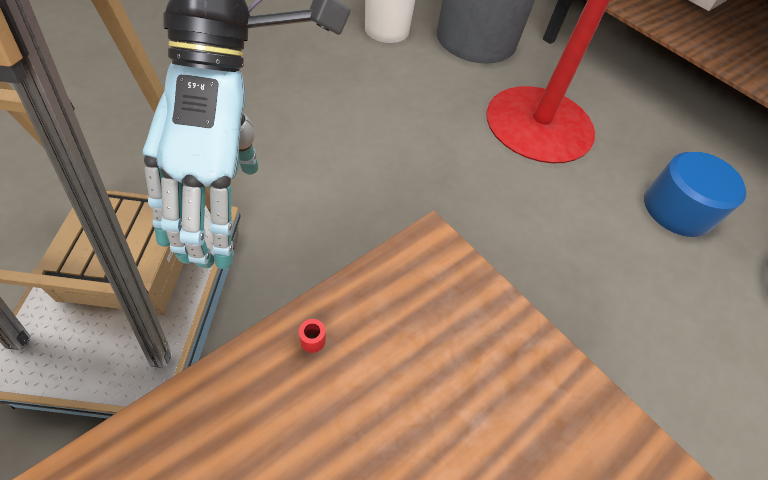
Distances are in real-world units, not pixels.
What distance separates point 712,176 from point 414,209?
1256 mm

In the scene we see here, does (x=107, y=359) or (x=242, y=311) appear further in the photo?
(x=242, y=311)

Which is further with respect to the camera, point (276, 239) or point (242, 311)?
point (276, 239)

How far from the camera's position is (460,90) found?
2.497 meters

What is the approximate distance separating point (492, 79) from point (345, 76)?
2.635ft

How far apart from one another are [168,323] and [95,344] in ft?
0.678

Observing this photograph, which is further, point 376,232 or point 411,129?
point 411,129

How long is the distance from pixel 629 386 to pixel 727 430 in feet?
1.107

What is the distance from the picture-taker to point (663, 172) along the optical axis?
6.749ft

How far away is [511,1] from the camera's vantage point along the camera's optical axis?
235.0 centimetres

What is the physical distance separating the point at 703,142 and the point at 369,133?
1.737m

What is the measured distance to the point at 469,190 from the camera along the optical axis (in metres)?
2.108

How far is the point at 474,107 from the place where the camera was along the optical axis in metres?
2.430

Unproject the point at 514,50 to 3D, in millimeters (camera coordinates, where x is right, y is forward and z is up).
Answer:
(747, 2694, 1085)

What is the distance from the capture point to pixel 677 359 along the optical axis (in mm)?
1737

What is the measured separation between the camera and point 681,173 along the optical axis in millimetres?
1968

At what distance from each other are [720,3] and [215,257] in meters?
3.159

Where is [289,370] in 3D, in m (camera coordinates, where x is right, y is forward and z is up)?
(-0.150, 0.747, -0.207)

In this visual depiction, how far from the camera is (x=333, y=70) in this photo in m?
2.494

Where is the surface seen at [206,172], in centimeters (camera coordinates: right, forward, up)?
(-14.5, 38.3, 5.5)

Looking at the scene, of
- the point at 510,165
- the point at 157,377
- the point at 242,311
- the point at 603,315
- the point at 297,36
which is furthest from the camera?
the point at 297,36

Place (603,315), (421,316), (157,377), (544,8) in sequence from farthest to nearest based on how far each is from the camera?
(544,8)
(603,315)
(157,377)
(421,316)

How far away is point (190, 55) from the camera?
0.370 metres
